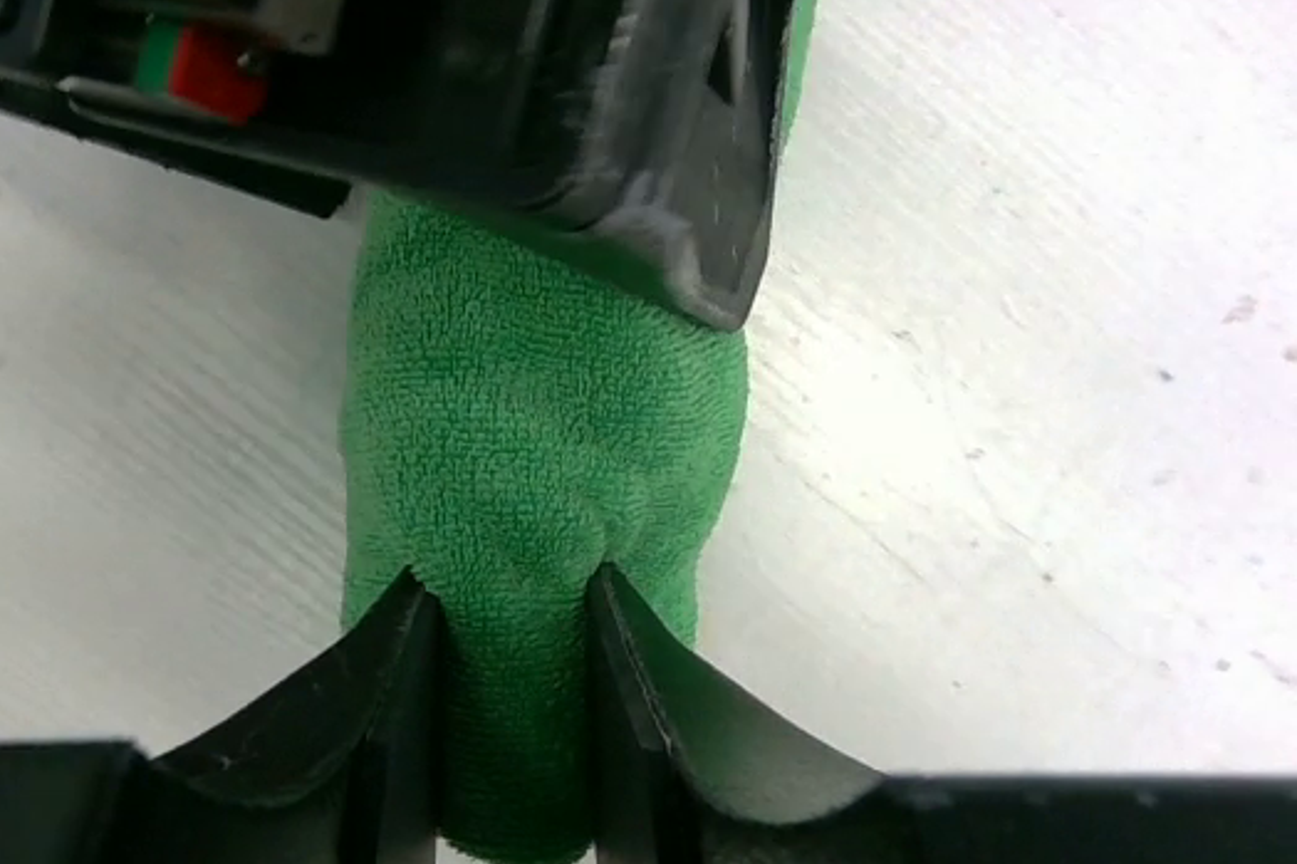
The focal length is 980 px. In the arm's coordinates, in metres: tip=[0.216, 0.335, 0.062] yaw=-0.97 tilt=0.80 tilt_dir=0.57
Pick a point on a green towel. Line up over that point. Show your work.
Green towel: at (540, 427)
Where the gripper would land: (515, 585)
Gap right in the image ≈ 0.004 m
Gap up in the image ≈ 0.025 m
Image right, in the arm's axes = (cos(yaw), sin(yaw)) = (cos(-0.97), sin(-0.97)) = (0.565, -0.825)
Image up, in the arm's axes = (-sin(yaw), cos(yaw)) = (0.825, 0.565)
Move = gap right × image right + gap up × image up = 0.004 × (0.565, -0.825) + 0.025 × (0.825, 0.565) = (0.023, 0.011) m
Goal = tip + move = (0.216, 0.335) + (0.023, 0.011) = (0.239, 0.346) m
Length of the move = √(0.023² + 0.011²) = 0.025 m
Already lined up (within 0.02 m)? 0.025 ≥ 0.02, so no
